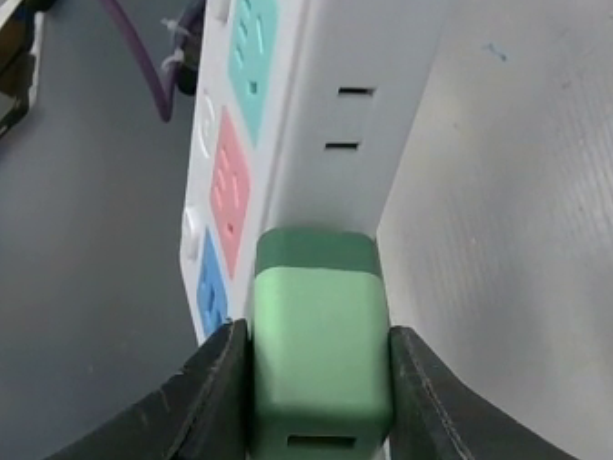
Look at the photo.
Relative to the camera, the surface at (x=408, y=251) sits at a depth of thirty-two centimetres.
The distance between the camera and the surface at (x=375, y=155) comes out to fourteen centimetres.
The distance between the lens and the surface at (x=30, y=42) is seventy-five centimetres.
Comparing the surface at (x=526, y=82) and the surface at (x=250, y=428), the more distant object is the surface at (x=526, y=82).
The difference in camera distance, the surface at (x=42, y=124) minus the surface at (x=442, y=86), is thirty-five centimetres.
